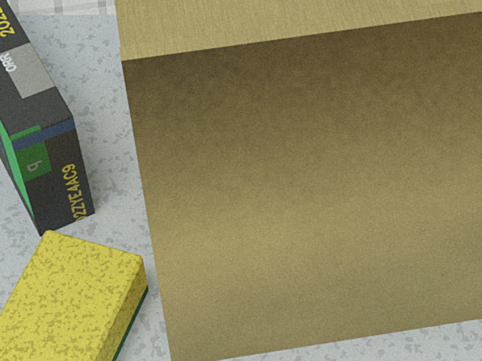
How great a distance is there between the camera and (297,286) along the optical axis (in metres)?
0.575

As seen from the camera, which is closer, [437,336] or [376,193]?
[376,193]

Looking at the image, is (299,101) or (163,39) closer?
(163,39)

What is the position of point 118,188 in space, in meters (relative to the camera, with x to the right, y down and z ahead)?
(-0.076, 0.005, 0.698)

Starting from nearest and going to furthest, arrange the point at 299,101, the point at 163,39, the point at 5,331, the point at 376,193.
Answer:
1. the point at 163,39
2. the point at 299,101
3. the point at 376,193
4. the point at 5,331

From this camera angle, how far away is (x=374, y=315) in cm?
61.1

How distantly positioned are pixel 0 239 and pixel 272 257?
20.5cm

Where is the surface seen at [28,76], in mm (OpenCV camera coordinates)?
(-119, -59, 632)

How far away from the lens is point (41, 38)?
78.1cm

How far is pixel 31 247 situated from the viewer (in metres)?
0.673

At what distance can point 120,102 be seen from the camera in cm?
74.2

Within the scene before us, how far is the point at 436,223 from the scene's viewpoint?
550mm

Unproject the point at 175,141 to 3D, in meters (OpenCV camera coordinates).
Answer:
(-0.027, -0.017, 0.469)

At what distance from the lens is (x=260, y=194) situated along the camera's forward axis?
50.8cm

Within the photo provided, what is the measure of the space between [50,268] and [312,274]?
151 millimetres

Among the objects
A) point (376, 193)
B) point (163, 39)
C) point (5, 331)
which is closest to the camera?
point (163, 39)

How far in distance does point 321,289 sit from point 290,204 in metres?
0.080

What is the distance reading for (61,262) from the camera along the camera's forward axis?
62.3 centimetres

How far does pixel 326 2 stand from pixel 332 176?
0.093 metres

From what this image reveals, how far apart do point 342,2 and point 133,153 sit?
0.298 metres

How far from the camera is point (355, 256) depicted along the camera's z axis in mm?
561

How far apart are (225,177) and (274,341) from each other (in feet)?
0.506

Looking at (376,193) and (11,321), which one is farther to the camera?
(11,321)
